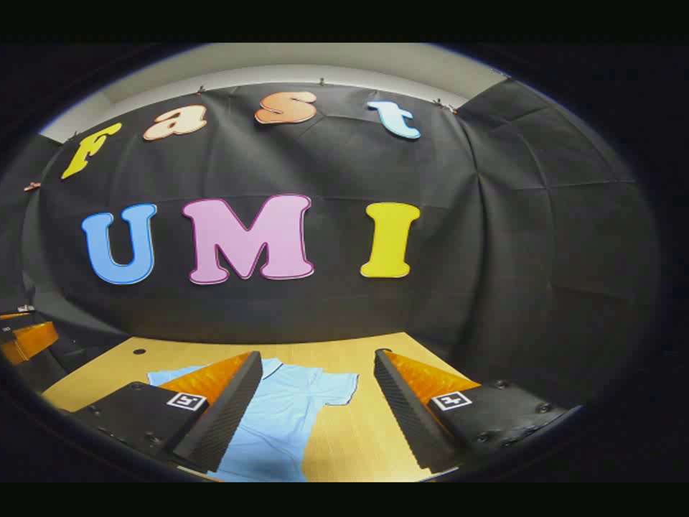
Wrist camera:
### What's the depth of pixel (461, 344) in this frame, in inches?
35.2 inches.

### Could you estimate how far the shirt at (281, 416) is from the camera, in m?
0.385 meters.

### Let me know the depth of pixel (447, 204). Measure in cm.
81.1 centimeters.

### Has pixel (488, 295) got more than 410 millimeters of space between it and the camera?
Yes.

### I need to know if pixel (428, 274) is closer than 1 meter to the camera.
Yes.

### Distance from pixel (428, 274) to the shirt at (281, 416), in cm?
72.1 centimeters.

